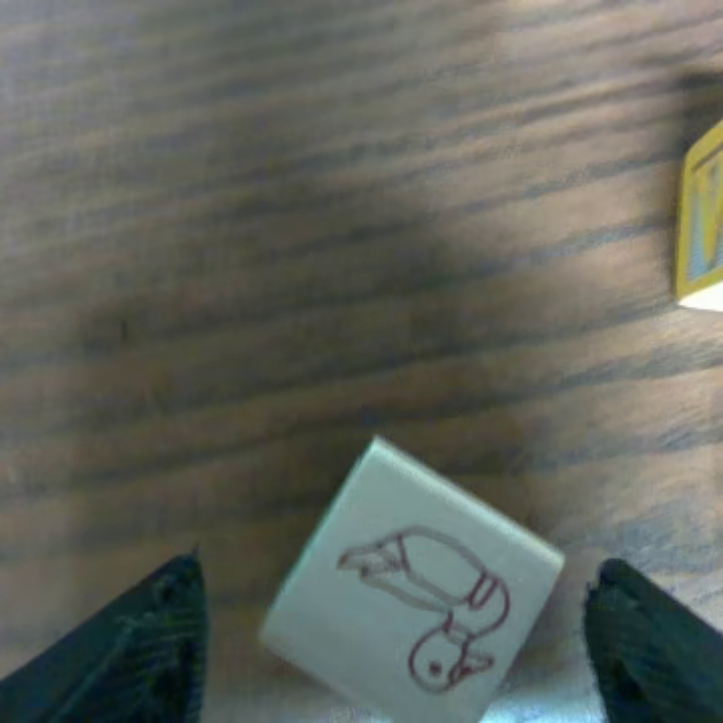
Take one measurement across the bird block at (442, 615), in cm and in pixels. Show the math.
Actual span ≈ 3.0 cm
Edges: (314, 537), (513, 658)
Apparent span = √((513 - 314)² + (658 - 537)²) = 233 px
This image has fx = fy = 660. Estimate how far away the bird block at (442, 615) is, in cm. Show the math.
Distance = focal length × actual span / apparent span = 660 × 3.0 / 233 = 8.5 cm
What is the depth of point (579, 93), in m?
0.13
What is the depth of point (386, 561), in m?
0.09
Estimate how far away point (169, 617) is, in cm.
8.2
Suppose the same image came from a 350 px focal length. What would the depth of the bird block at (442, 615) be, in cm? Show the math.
Distance = focal length × actual span / apparent span = 350 × 3.0 / 233 = 4.5 cm
